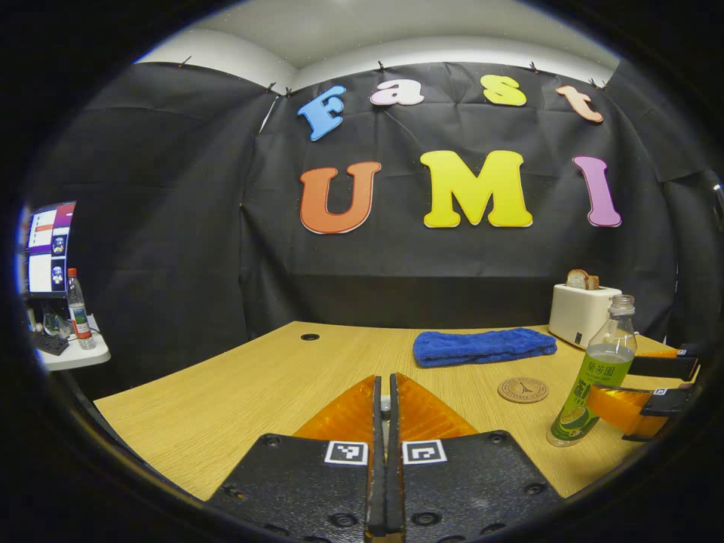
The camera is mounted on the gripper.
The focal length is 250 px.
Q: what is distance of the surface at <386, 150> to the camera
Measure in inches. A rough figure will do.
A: 30
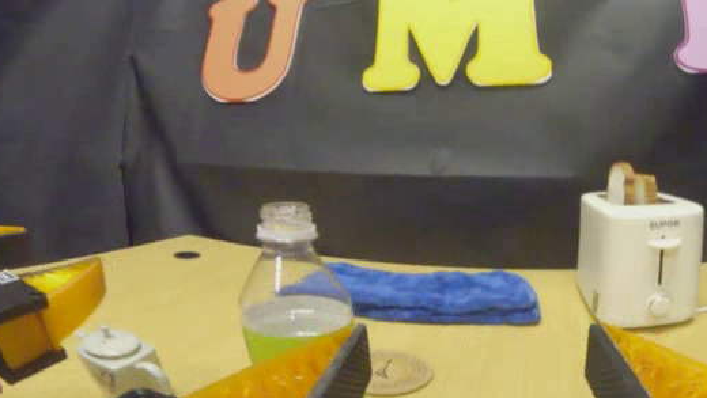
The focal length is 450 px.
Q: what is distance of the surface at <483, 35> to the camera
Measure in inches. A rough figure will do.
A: 27
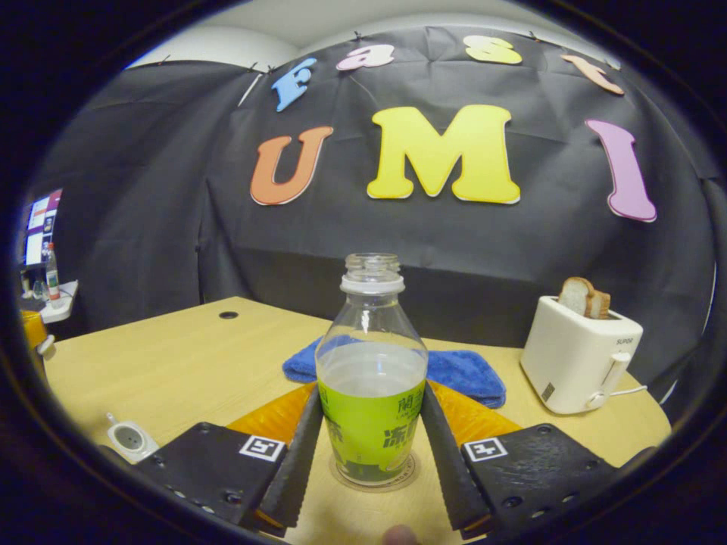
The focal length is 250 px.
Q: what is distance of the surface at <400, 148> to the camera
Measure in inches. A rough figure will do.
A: 21
